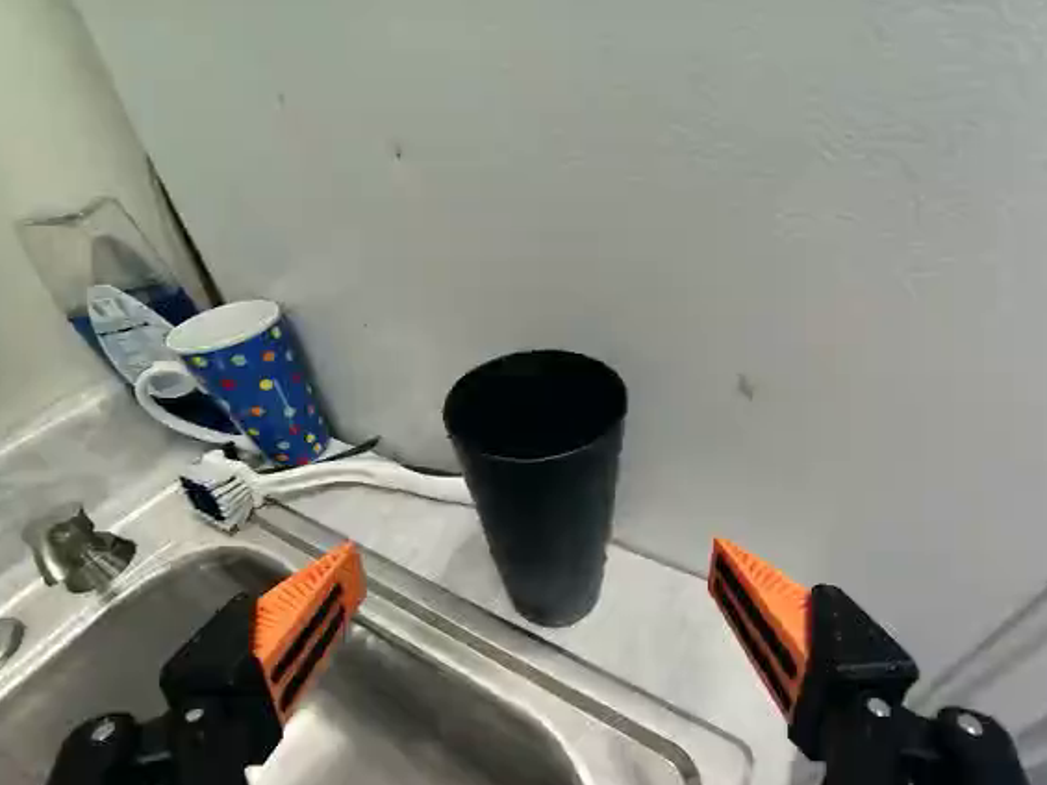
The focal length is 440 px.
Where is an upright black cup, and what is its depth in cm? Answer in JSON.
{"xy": [543, 482], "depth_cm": 19.0}
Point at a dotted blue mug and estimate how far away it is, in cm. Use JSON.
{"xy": [256, 384], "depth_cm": 36.4}
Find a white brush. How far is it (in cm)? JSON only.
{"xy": [341, 478], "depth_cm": 39.7}
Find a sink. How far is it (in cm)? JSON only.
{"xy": [449, 732], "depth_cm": 28.1}
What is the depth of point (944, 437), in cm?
18.3
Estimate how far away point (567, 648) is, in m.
0.285
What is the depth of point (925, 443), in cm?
18.8
